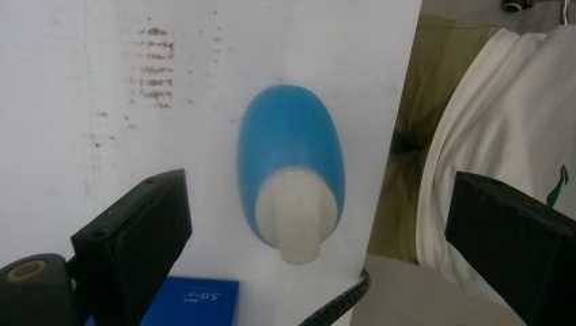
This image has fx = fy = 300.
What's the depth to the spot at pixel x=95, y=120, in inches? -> Around 11.5 inches.
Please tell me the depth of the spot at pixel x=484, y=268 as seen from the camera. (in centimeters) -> About 8.1 centimeters.
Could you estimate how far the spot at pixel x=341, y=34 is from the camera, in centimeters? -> The camera is 28.5 centimeters from the spot at pixel x=341, y=34.
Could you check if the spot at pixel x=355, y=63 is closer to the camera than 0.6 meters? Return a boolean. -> True
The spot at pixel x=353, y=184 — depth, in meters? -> The camera is 0.325 meters from the spot at pixel x=353, y=184.
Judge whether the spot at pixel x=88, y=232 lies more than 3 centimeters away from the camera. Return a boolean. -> True
